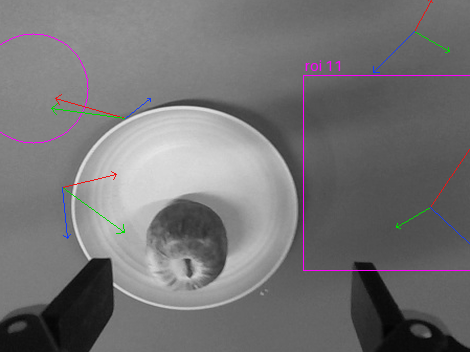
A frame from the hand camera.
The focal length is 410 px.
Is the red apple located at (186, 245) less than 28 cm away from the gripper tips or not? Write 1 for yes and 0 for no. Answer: 1
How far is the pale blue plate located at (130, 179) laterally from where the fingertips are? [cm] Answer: left by 10.7 cm
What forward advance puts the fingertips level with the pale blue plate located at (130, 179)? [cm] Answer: 20.4 cm
